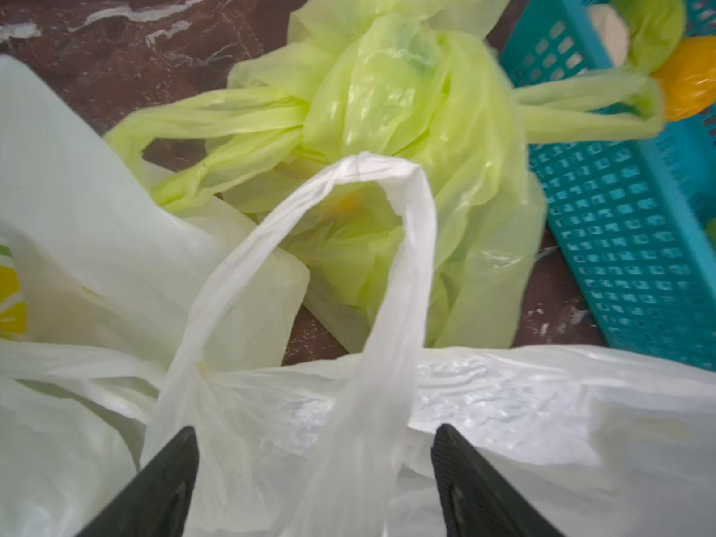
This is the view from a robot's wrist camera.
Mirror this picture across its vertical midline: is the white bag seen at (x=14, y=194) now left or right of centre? right
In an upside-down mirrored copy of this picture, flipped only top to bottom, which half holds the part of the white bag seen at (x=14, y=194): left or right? left
